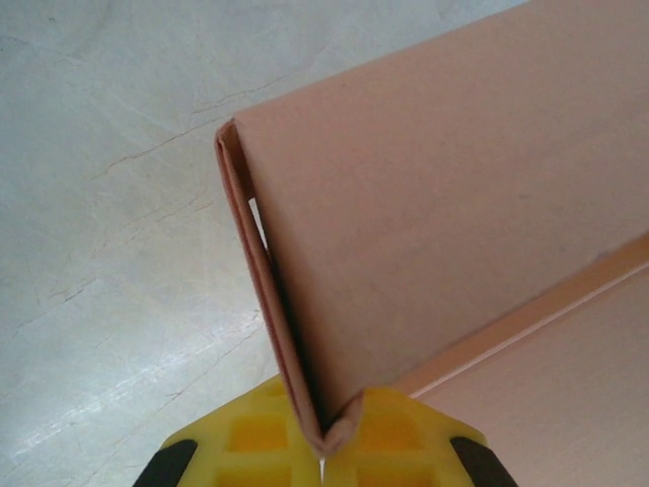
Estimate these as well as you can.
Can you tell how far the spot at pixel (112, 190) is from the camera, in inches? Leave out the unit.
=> 7.0
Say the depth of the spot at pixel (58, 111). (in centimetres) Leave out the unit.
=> 16.1
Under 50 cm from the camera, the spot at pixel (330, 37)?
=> Yes
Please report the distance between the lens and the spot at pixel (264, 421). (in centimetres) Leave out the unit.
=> 7.1
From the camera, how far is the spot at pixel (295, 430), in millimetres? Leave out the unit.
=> 68
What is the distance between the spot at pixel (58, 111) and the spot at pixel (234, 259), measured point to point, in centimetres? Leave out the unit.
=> 10.6
